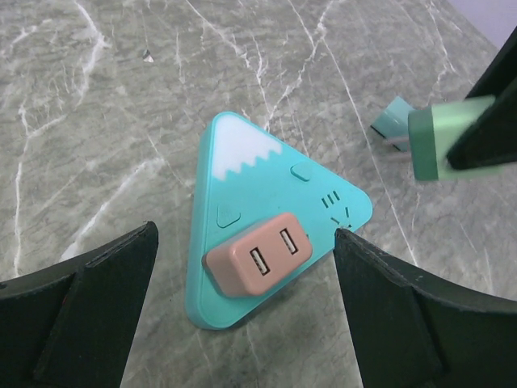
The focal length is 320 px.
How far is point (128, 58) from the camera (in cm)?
27.6
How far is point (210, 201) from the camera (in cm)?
18.4
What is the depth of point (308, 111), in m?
0.315
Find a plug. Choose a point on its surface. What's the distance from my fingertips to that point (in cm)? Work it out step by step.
Where the fingertips would meet: at (244, 233), depth ≈ 14.9 cm
Plug: at (250, 263), depth ≈ 13.7 cm
Ahead = object depth - fingertip depth = 13.7 - 14.9 = -1.2 cm
Right of the fingertips ≈ 0.3 cm
Down from the fingertips ≈ 1.1 cm
Distance = √(ahead² + right² + down²) = √((-1.2)² + 0.3² + 1.1²) = 1.7 cm
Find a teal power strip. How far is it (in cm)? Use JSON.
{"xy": [254, 178], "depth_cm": 20.1}
